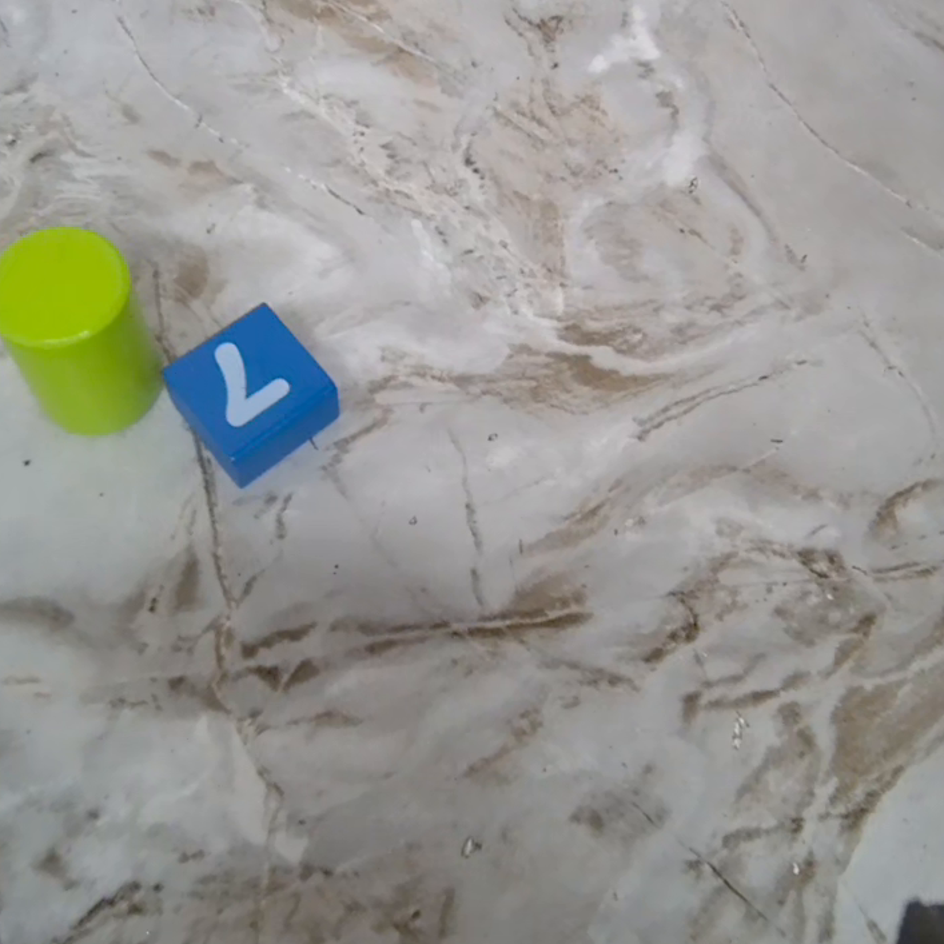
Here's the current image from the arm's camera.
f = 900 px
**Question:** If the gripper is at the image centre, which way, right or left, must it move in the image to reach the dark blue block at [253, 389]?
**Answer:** left

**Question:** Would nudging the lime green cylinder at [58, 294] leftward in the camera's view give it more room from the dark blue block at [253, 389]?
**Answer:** yes

